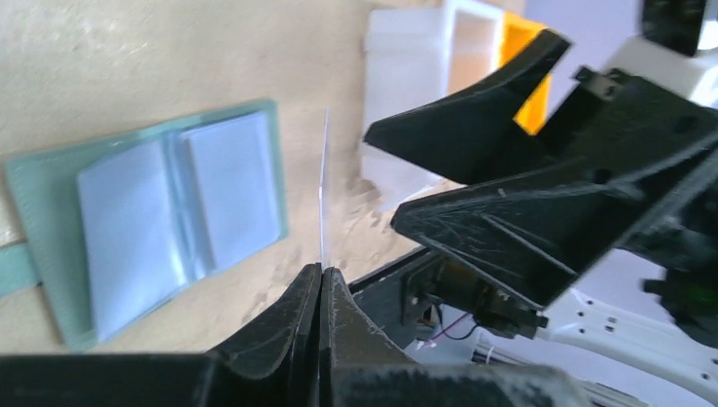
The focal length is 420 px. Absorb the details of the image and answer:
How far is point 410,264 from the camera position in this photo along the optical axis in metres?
0.527

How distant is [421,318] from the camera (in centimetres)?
57.2

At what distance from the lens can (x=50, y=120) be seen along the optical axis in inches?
7.15

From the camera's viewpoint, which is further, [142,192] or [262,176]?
[262,176]

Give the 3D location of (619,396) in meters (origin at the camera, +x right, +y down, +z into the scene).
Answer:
(0.461, 0.343, 0.750)

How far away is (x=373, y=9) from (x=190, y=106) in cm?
19.6

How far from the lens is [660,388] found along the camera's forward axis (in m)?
0.712

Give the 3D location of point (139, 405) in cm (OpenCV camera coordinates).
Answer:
(-1.6, 1.5, 3.0)

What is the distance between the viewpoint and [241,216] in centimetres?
27.7

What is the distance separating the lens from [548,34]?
0.240 metres

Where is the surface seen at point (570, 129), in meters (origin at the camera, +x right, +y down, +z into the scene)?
(0.114, -0.040, 0.229)

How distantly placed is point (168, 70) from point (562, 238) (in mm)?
215

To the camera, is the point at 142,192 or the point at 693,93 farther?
the point at 142,192

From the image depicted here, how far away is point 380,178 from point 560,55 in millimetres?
186

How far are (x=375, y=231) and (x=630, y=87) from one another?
28.4cm

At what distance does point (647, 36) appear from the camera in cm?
20.9

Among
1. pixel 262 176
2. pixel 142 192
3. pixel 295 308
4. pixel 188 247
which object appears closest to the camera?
pixel 295 308

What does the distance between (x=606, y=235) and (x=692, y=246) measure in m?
0.112

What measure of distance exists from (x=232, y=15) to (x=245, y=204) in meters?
0.118

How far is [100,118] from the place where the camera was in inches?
7.83

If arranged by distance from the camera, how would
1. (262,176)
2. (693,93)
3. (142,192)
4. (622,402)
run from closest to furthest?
(693,93), (142,192), (262,176), (622,402)

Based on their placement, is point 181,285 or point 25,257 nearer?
point 25,257

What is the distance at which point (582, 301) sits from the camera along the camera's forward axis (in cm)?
48.2
